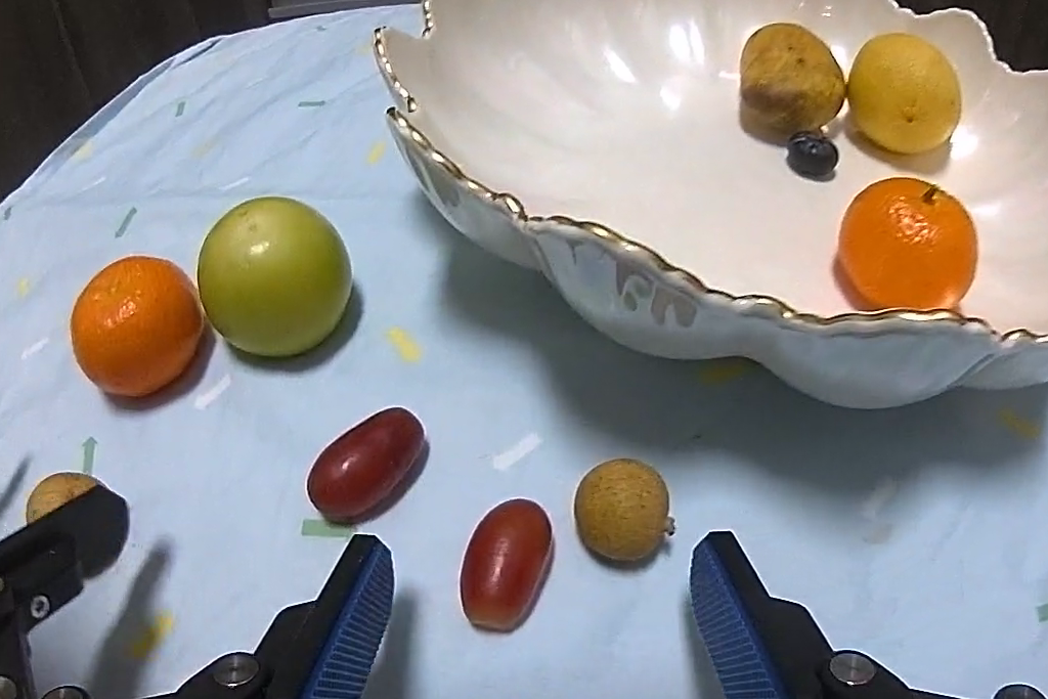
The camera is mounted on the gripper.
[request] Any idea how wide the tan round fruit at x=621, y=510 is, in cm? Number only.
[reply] 2.1
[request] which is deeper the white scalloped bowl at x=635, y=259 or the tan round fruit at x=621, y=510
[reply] tan round fruit
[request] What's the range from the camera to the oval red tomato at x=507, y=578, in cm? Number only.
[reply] 12.8
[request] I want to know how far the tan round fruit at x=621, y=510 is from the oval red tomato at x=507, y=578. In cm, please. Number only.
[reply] 2.9
